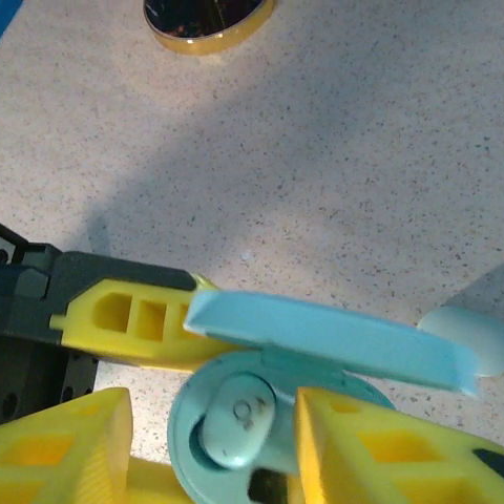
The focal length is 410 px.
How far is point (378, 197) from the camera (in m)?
0.346
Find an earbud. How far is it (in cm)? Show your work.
Position in the image: (238, 419)
Opposite edges: (217, 462), (259, 378)
Apparent size = √((259 - 217)² + (462 - 378)²) = 94 px
True size ≈ 2.1 cm
Depth = focal length × true size / apparent size = 410 × 2.1 / 94 = 9.2 cm
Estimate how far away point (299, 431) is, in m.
0.089
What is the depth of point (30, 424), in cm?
7.2
